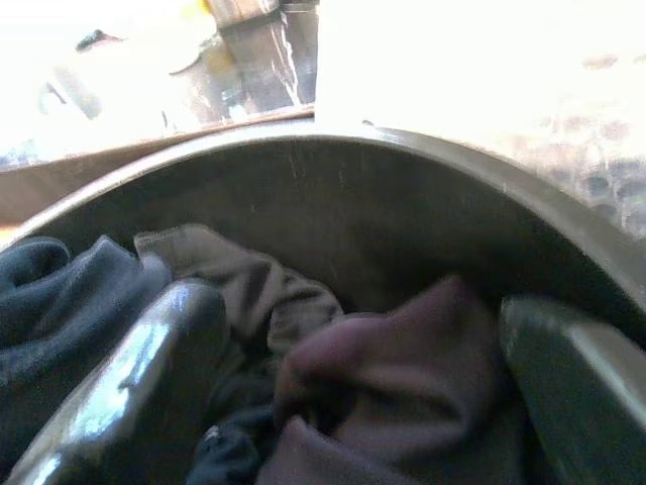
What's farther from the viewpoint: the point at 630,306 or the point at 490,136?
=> I think the point at 490,136.
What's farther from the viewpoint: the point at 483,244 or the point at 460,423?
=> I think the point at 483,244.
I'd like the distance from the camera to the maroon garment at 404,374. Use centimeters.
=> About 11.2 cm from the camera.
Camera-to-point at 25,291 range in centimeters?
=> 12.7 cm, roughly.
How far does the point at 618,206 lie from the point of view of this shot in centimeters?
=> It's roughly 13.5 cm from the lens.
